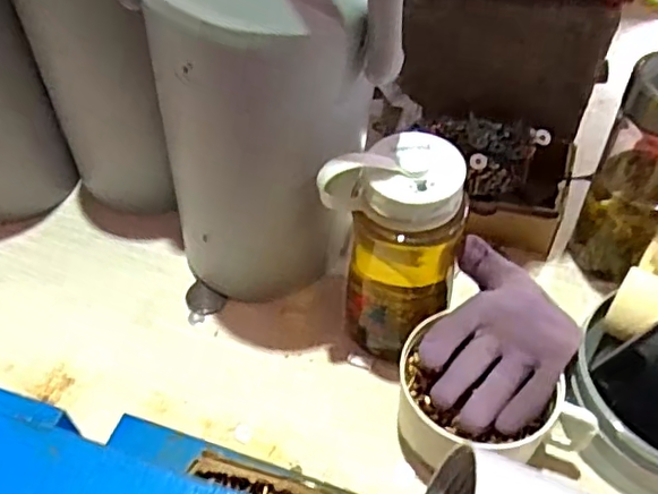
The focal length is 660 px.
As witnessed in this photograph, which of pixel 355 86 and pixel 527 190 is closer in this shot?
pixel 355 86

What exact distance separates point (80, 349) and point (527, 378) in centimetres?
36.6

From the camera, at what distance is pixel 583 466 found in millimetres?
495

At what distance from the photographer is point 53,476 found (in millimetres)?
371

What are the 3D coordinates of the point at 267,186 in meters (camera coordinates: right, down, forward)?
(-0.047, -0.046, 0.501)

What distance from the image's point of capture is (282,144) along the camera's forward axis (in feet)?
1.51

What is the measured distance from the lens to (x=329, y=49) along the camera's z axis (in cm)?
38.9

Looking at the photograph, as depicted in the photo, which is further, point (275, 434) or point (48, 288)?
point (48, 288)

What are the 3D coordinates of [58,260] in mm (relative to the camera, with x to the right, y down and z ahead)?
(-255, 12, 614)

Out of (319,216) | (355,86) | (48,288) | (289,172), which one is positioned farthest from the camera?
(48,288)

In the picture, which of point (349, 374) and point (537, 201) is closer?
point (349, 374)

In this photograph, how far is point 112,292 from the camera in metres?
0.60

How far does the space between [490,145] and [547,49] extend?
0.10 m

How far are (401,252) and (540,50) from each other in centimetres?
25.8

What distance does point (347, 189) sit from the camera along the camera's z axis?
45.7 cm

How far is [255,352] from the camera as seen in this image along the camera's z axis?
560 mm

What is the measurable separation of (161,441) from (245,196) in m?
0.20

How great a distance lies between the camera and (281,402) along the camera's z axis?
53.5 centimetres

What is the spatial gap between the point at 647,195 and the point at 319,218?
268mm

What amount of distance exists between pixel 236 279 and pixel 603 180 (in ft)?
1.04

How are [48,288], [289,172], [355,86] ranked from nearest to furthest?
1. [355,86]
2. [289,172]
3. [48,288]

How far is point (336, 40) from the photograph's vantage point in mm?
386

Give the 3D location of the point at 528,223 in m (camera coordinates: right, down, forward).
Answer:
(0.175, -0.020, 0.590)
